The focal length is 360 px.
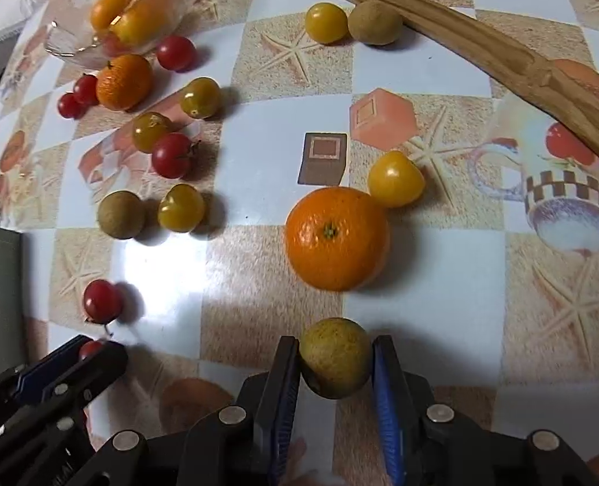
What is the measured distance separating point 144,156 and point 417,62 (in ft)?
0.507

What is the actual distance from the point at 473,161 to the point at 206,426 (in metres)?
0.138

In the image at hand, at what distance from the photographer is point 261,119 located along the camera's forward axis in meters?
0.168

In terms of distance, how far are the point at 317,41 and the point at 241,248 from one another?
11.3cm

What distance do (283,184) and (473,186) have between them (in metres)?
0.083

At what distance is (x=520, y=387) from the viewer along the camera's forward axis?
115 millimetres

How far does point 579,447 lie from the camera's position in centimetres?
10.0

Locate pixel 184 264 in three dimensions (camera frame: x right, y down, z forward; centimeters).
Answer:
(-5.6, 1.0, 16.7)

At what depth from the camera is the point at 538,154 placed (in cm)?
12.7

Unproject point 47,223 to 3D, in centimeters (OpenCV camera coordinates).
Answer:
(-18.3, -1.6, 21.0)

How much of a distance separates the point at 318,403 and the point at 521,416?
87 mm

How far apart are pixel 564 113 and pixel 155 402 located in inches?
9.55

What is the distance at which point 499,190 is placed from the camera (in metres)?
0.131

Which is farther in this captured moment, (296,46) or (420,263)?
(296,46)

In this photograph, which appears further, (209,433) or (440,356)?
(440,356)

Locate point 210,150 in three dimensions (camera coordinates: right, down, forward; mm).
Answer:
(-46, -47, 174)

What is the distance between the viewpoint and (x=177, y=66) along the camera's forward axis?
0.600ft

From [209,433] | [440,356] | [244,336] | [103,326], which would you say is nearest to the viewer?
[209,433]

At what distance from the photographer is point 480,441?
0.057 m

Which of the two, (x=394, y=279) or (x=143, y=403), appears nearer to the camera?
(x=394, y=279)

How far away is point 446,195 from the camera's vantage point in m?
0.137

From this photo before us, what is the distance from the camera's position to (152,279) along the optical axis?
17.2 centimetres

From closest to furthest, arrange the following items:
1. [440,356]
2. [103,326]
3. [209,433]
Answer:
[209,433]
[440,356]
[103,326]
